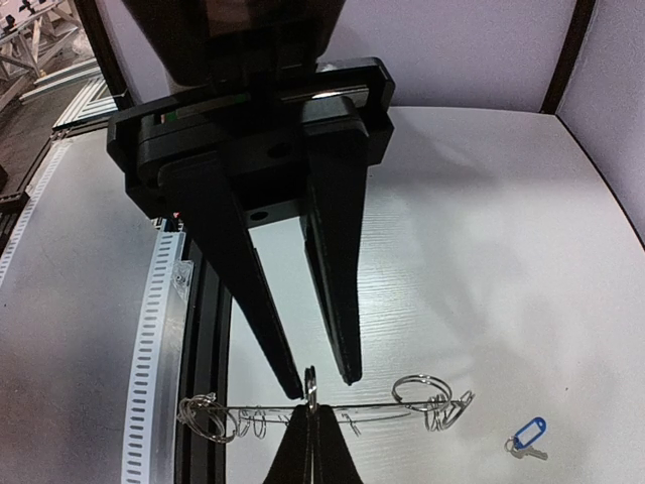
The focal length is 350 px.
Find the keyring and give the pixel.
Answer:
(436,405)

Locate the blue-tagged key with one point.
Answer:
[529, 437]

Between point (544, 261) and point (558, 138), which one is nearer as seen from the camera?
point (544, 261)

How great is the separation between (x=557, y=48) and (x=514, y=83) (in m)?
0.151

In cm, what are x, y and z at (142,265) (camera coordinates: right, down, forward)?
(-24.8, 3.3, 45.9)

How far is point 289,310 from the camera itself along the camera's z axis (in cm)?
41.4

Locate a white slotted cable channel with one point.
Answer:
(152, 334)

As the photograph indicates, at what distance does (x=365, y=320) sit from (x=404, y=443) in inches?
5.97

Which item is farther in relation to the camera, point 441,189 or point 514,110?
point 514,110

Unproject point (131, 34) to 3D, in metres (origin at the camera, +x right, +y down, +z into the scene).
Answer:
(-0.362, -0.415, 0.535)

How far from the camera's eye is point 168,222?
50.2cm

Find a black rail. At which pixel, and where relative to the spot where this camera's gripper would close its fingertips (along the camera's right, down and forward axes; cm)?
(207,334), offset (-13.0, 5.9, 30.4)

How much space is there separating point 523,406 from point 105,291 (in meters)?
0.570

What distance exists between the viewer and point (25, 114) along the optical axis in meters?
2.441

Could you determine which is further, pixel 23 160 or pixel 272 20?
pixel 23 160

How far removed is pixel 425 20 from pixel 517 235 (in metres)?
0.446

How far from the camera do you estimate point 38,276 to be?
45.3 cm

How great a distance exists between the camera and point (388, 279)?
0.431 m

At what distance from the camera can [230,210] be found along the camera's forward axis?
93 millimetres

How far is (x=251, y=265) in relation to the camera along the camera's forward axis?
3.92 inches

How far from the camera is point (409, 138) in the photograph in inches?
23.41
